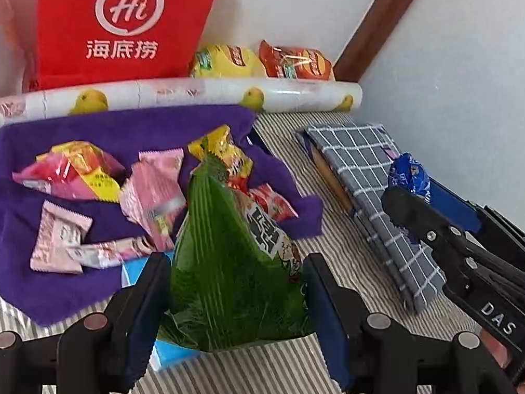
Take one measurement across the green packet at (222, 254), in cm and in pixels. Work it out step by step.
True size ≈ 4.4 cm
Edge pixels: (176, 246), (300, 270)
Size in pixels = √((300 - 176)² + (270 - 246)²) = 126 px
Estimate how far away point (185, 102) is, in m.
0.43
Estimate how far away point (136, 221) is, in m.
0.27
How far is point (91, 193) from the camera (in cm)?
27.9
